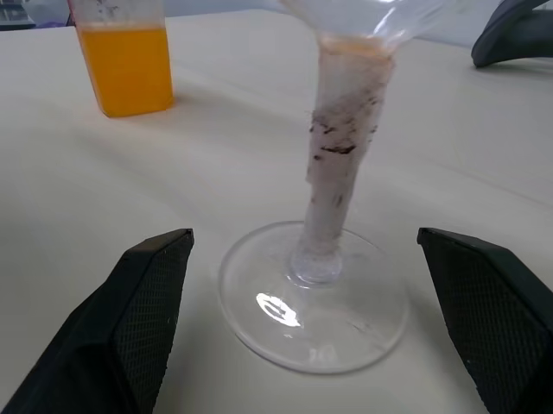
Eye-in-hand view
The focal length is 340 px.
[request] How much jaw opening does the drink at <127, 59> require? No need to be exact. Spell it out.
[reply] Two inches
